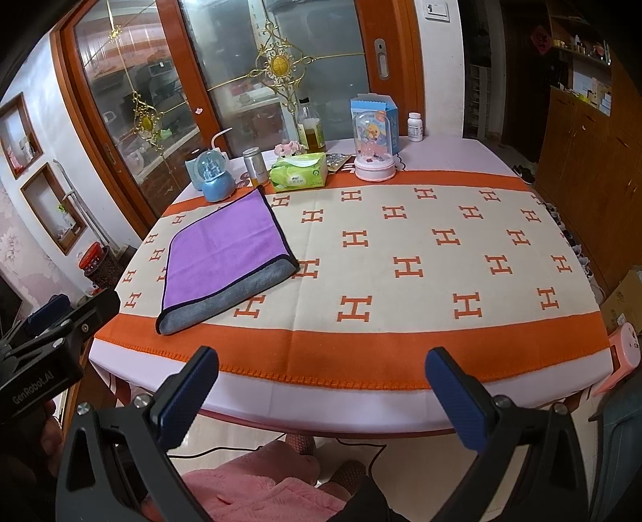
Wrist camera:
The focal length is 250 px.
### Which one is closer up, the spot at (185, 203) or the spot at (487, 112)?
1) the spot at (487, 112)
2) the spot at (185, 203)
2

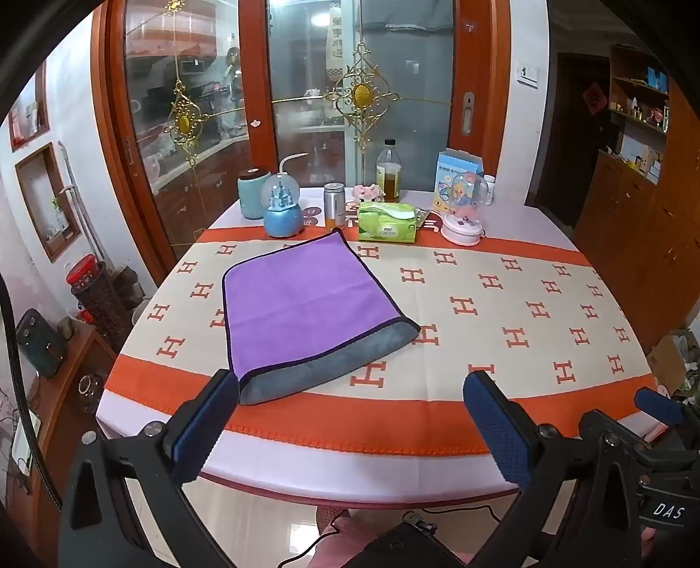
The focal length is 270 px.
### Which one is closer up, the spot at (251, 254) or the spot at (177, 255)?
1) the spot at (177, 255)
2) the spot at (251, 254)
2

